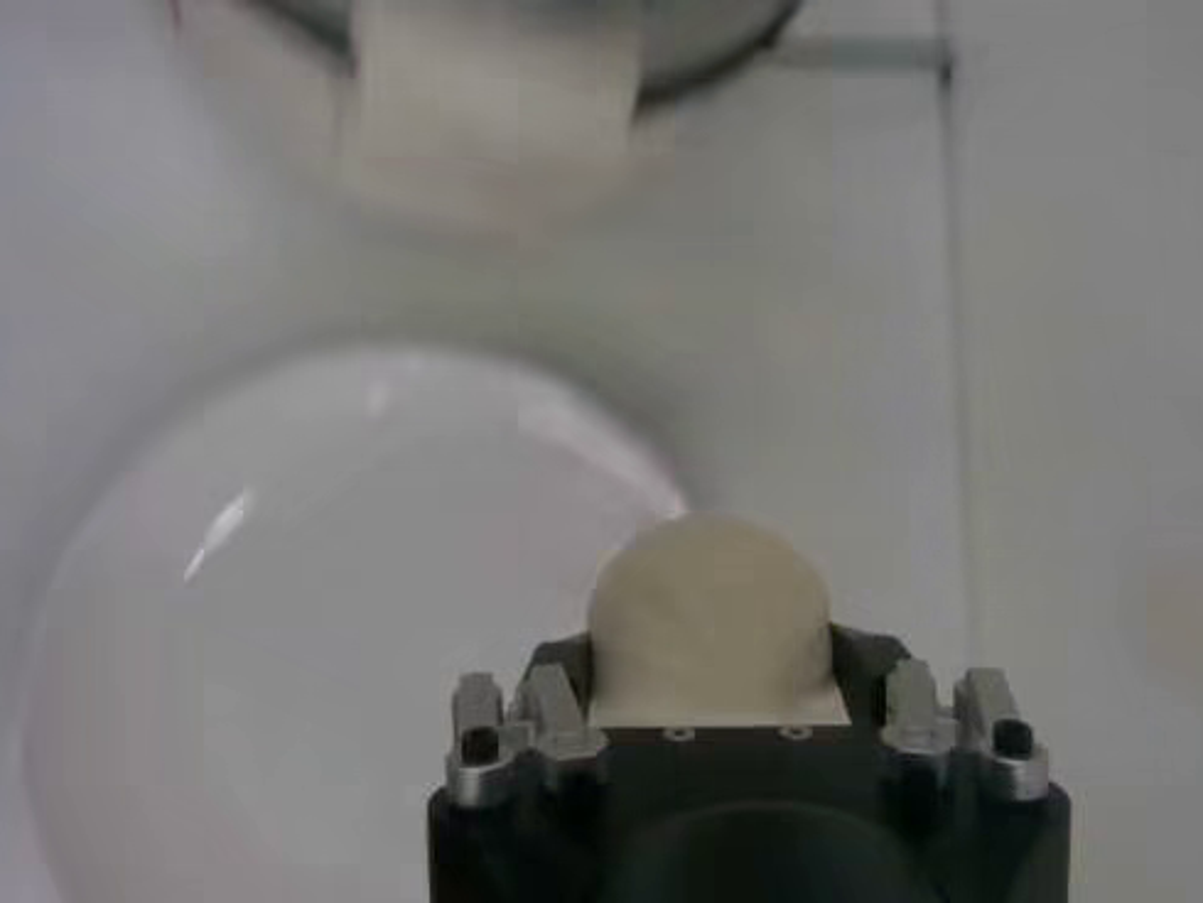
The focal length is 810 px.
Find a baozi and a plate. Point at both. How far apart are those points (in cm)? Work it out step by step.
Baozi: at (708, 617), depth: about 21.5 cm
Plate: at (308, 614), depth: about 37.6 cm
Difference in the image plane: about 18.4 cm
Depth difference = 37.6 - 21.5 = 16.1 cm
Distance = sqrt(difference in the image plane^2 + depth difference^2) = sqrt(18.4^2 + 16.1^2) = 24.4 cm
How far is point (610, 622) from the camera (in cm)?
22.0
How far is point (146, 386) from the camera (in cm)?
36.3
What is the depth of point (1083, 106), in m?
0.460
